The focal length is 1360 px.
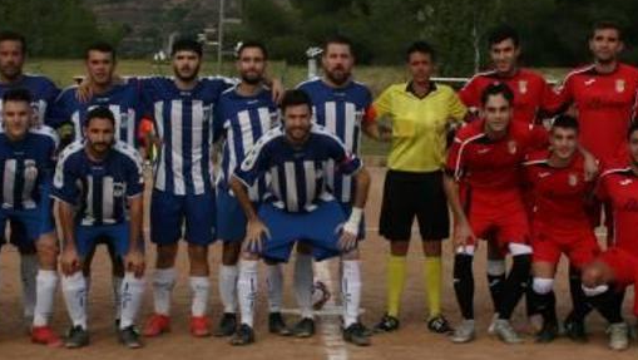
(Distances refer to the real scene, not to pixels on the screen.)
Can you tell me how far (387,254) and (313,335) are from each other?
4833mm

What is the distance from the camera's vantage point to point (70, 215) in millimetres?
9027

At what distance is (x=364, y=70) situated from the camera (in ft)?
133

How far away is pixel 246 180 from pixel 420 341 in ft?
5.25

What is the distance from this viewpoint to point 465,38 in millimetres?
37231

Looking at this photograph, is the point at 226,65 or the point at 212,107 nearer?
the point at 212,107

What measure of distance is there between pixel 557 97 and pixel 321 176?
1.80 meters

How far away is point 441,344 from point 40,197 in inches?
114

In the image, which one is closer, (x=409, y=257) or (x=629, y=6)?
(x=409, y=257)

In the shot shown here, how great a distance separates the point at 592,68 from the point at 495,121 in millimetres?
1087

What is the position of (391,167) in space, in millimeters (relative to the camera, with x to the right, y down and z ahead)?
(514, -89, 9580)

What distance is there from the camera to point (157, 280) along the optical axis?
9.69 m

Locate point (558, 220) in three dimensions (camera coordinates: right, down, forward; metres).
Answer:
(1.66, 0.28, 9.32)

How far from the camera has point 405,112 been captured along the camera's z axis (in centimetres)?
948

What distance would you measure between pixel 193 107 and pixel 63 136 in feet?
3.45

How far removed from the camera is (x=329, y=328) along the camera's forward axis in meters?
9.71

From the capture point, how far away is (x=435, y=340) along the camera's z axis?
917 cm

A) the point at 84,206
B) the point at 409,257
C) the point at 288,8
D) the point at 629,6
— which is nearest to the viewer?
the point at 84,206

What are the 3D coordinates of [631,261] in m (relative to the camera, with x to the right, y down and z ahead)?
(2.11, 0.55, 9.08)

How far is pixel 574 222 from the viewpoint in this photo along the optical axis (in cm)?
931

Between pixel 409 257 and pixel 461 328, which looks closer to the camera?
pixel 461 328

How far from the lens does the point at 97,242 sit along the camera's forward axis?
9280mm

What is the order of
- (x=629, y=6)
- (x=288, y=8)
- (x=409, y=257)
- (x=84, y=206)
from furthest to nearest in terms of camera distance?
(x=288, y=8) → (x=629, y=6) → (x=409, y=257) → (x=84, y=206)
